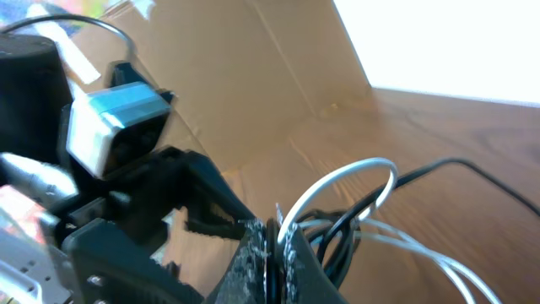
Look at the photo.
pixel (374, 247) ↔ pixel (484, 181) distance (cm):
18.0
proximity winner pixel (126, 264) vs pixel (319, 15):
pixel (126, 264)
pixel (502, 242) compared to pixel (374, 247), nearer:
pixel (502, 242)
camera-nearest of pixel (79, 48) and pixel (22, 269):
pixel (22, 269)
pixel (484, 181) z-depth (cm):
38.1
